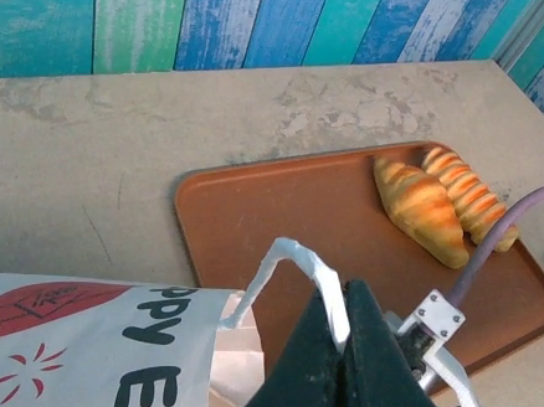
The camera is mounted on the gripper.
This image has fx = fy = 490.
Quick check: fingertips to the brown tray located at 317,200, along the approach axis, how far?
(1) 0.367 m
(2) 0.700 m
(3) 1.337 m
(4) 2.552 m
1
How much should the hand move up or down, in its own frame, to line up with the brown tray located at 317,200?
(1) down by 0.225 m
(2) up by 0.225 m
1
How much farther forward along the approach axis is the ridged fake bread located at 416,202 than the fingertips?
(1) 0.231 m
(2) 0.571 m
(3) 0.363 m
3
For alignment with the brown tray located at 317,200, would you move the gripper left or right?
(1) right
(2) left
2
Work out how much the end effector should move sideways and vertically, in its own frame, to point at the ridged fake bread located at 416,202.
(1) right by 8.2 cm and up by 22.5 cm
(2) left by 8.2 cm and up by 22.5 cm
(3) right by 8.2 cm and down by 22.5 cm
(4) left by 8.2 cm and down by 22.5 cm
3
